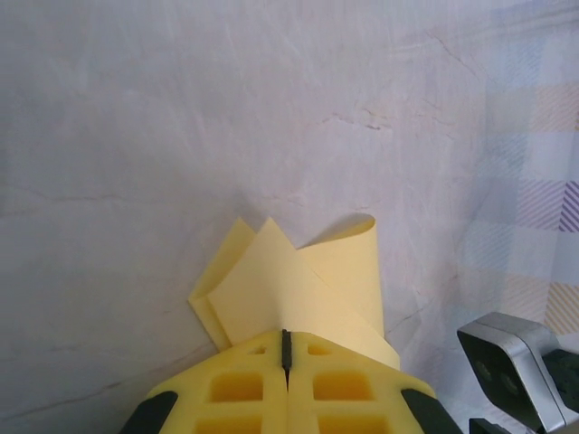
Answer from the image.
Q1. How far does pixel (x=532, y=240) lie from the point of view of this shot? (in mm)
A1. about 383 mm

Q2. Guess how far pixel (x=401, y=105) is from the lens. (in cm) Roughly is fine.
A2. about 13 cm

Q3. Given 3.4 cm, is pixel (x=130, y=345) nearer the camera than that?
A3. no

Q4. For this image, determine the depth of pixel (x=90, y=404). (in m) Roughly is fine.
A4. about 0.06 m

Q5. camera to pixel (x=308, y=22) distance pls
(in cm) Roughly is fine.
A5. about 9 cm

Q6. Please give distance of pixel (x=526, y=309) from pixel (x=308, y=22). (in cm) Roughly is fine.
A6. about 45 cm

